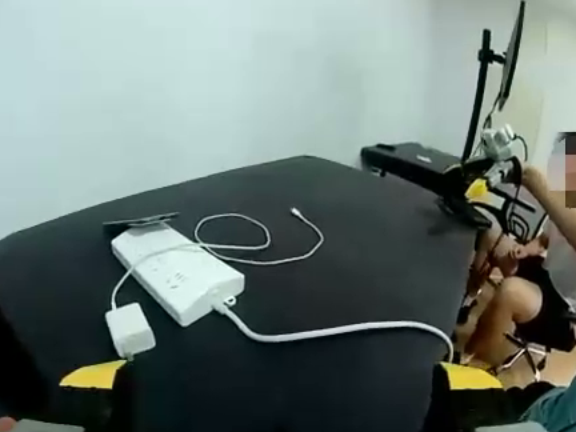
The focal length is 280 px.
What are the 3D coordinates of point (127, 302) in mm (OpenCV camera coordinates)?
(-202, 104, 301)

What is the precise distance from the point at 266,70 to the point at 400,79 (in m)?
1.156

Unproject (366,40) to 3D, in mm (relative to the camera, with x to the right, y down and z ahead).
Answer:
(370, -837, 1113)

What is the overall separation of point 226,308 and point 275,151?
72.6cm

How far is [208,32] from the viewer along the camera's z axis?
58.3 cm

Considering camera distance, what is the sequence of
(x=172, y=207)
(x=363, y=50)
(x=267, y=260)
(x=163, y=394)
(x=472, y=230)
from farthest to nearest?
(x=363, y=50) > (x=472, y=230) > (x=172, y=207) > (x=267, y=260) > (x=163, y=394)

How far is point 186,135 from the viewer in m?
0.668

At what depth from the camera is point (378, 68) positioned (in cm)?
128.6

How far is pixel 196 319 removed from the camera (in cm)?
29.7

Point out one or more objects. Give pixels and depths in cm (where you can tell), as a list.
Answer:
- phone (142, 224): 39.4 cm
- charger (130, 328): 23.4 cm
- cable (250, 243)
- strip (178, 272): 32.2 cm

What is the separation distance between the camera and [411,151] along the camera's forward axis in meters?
1.716

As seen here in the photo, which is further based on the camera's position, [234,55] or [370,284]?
[234,55]

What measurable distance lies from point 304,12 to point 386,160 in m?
0.930

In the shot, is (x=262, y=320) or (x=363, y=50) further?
(x=363, y=50)

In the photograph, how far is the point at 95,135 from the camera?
48.1 centimetres

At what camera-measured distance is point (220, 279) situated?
1.063ft

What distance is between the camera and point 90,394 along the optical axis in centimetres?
6.6

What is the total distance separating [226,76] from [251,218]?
0.416m
